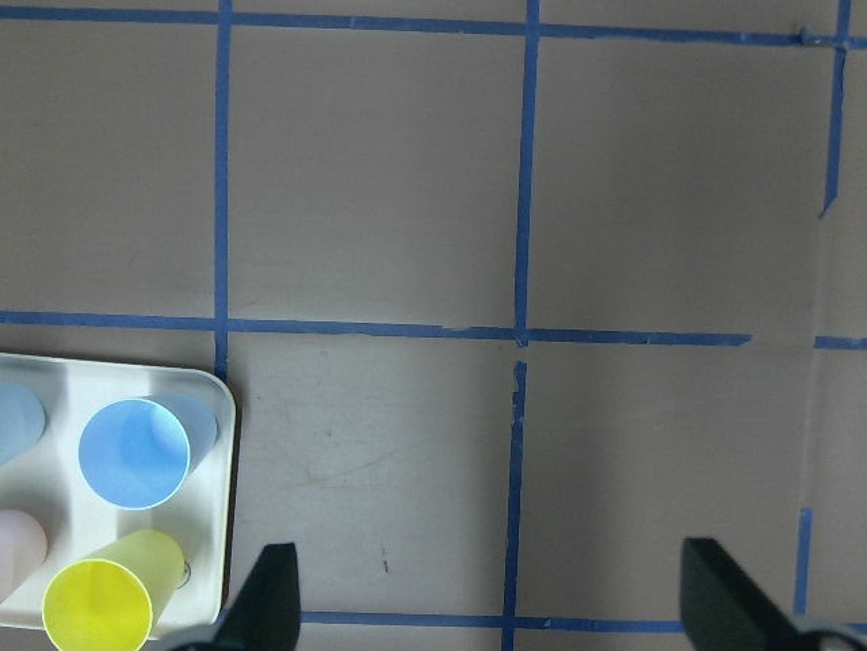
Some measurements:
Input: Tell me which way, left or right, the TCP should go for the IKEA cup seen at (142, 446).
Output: left
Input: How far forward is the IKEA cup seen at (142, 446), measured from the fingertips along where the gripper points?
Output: about 11.4 in
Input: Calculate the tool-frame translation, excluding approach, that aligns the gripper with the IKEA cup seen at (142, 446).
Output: 8.9 in to the left / 2.3 in down
